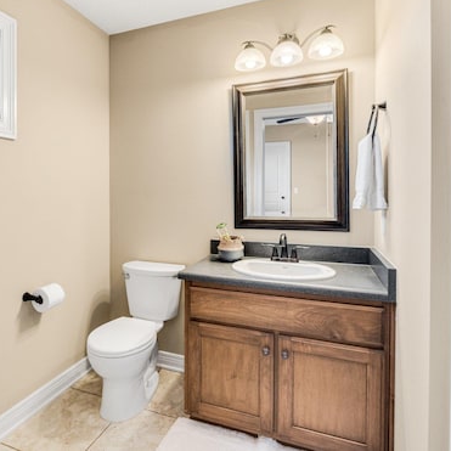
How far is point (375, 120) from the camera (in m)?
1.62
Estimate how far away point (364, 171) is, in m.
1.58
